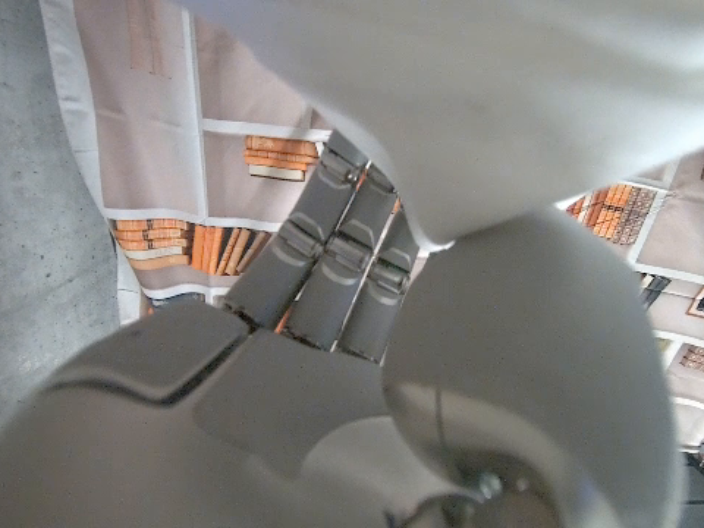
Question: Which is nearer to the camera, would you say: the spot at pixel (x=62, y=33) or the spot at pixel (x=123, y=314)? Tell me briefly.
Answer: The spot at pixel (x=62, y=33) is closer.

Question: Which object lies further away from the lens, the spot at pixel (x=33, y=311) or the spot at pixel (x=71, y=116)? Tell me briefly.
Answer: The spot at pixel (x=33, y=311) is farther.

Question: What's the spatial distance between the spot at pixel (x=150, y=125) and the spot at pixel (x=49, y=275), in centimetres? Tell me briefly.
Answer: Somewhere around 34.1 cm.

